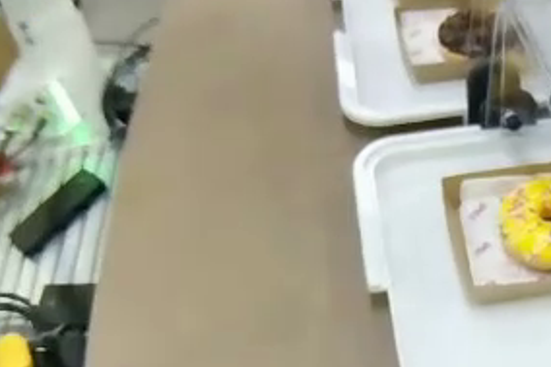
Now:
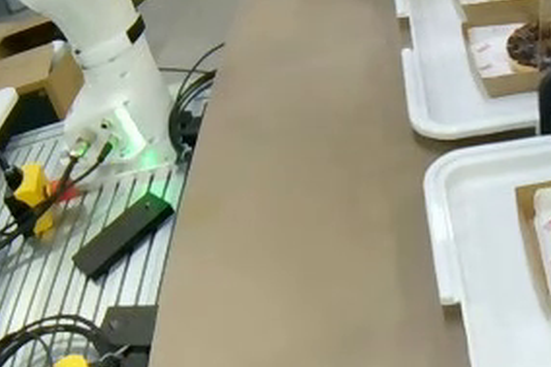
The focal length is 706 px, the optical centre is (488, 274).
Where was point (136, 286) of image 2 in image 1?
[71, 264]
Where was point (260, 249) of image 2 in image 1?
[194, 233]
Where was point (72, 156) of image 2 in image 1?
[8, 131]
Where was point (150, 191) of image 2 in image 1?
[84, 167]
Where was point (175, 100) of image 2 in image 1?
[109, 74]
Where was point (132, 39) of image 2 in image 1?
[68, 14]
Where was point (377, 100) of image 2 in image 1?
[310, 83]
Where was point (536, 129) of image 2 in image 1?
[464, 118]
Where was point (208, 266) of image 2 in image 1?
[143, 250]
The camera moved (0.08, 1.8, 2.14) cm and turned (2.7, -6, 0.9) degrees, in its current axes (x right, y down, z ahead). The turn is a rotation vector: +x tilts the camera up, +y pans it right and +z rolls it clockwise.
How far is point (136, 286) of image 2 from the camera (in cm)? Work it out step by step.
Same point in image 1: (71, 264)
Lens distortion: too large to triangulate
Estimated depth ≈ 80.8 cm
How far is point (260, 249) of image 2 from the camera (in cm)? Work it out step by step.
Same point in image 1: (194, 233)
Lens distortion: too large to triangulate
Estimated depth ≈ 62.3 cm
